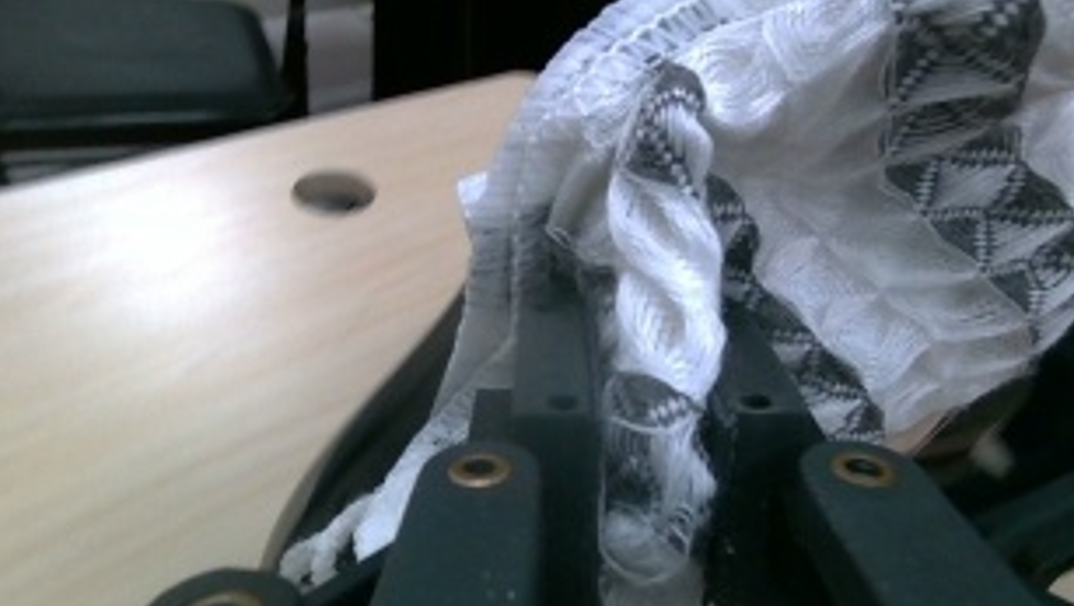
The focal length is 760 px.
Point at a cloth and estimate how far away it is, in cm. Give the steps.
Position in the image: (865, 180)
Edge pixels: (519, 113), (947, 412)
Size in the image = √((947 - 519)² + (412 - 113)²) = 522 px
Actual size ≈ 7.1 cm
Depth = focal length · actual size / size in the image = 760 · 7.1 / 522 = 10.3 cm
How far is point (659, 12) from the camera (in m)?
0.093
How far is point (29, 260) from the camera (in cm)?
37.3
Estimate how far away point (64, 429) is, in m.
0.304
